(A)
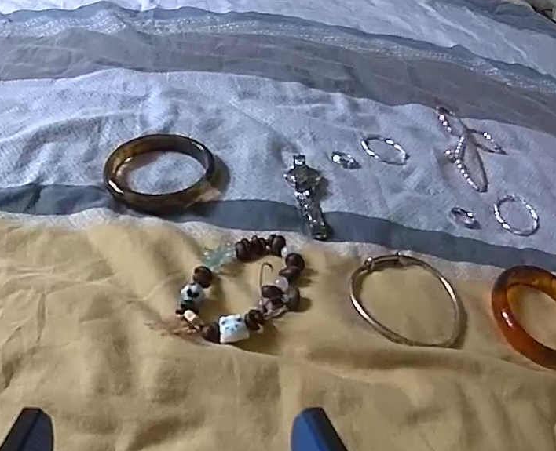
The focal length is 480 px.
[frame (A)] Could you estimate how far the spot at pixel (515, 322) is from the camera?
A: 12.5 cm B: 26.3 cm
B
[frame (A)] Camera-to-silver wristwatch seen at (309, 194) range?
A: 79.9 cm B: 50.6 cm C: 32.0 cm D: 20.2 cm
C
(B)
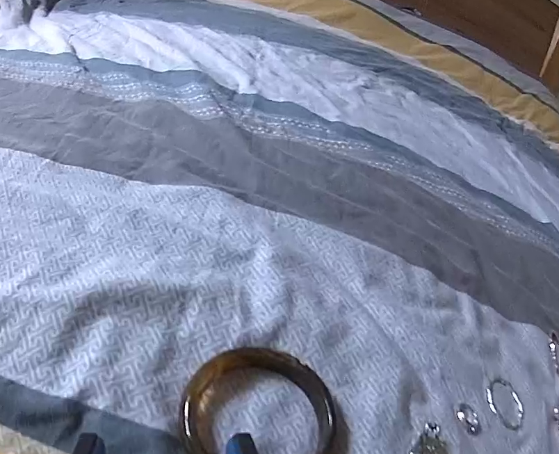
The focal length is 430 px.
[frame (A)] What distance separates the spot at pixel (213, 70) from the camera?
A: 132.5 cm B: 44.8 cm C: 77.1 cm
B
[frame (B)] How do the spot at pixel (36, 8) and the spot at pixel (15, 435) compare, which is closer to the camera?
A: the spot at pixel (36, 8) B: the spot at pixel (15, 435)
B
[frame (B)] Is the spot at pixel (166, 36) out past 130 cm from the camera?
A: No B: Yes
A
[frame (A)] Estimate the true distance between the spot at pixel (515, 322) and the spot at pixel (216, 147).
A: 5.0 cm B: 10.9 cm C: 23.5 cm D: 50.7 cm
C
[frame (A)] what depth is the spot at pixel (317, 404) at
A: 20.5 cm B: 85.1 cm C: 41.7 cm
A
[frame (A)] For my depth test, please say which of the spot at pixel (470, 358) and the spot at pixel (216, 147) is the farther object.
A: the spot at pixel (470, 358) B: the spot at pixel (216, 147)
B
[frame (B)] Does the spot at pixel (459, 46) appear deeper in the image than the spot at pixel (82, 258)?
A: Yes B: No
A
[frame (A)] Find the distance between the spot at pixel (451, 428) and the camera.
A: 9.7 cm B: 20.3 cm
B
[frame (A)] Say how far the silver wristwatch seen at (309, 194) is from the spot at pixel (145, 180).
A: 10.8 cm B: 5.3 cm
A
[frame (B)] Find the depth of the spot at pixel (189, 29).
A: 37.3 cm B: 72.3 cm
B
